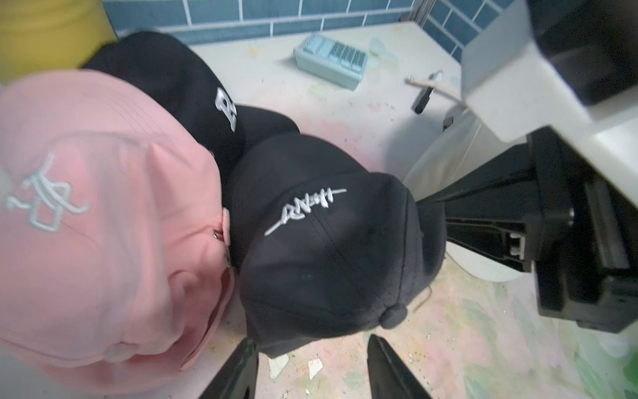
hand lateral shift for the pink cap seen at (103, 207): Left 124 mm
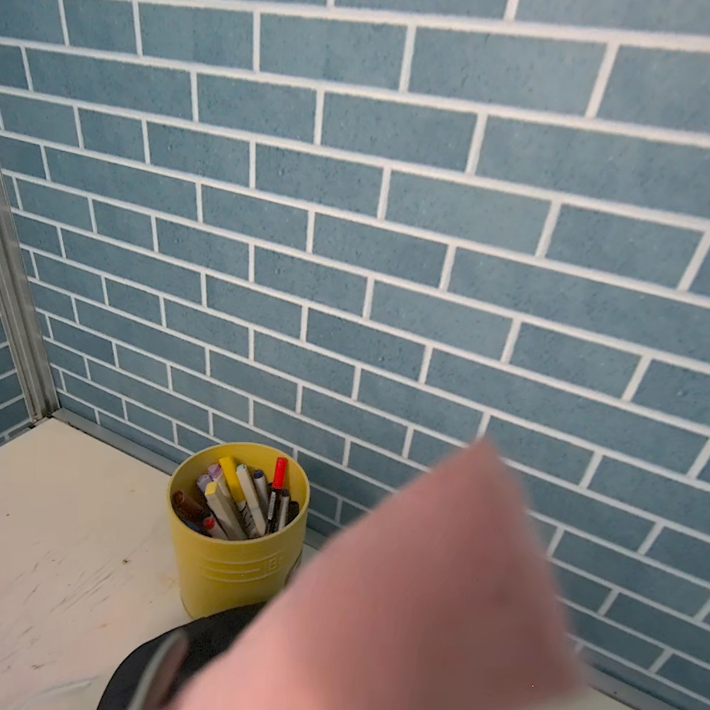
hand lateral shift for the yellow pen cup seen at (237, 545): Left 61 mm
